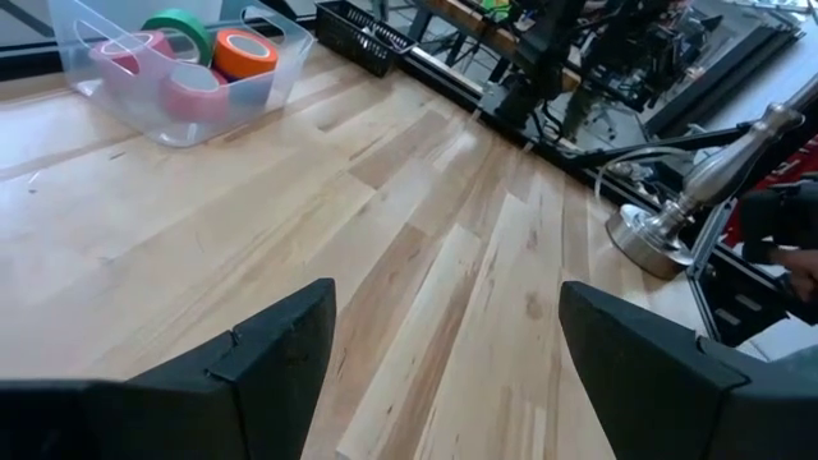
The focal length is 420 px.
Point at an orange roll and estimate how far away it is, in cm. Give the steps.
Pixel: (246, 56)
Opposite edges: (215, 54), (276, 54)
Size in the image = 276 - 215 = 61 px
Physical size: about 6.2 cm
Distance from the camera = focal length * physical size / size in the image = 420 * 6.2 / 61 = 42.7 cm
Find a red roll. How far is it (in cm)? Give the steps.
Pixel: (194, 90)
Opposite edges: (160, 93), (228, 93)
Size in the image = 228 - 160 = 68 px
Physical size: about 5.4 cm
Distance from the camera = focal length * physical size / size in the image = 420 * 5.4 / 68 = 33.4 cm
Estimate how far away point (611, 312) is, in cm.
8.4
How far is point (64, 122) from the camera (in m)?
0.322
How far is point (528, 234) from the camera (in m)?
0.528
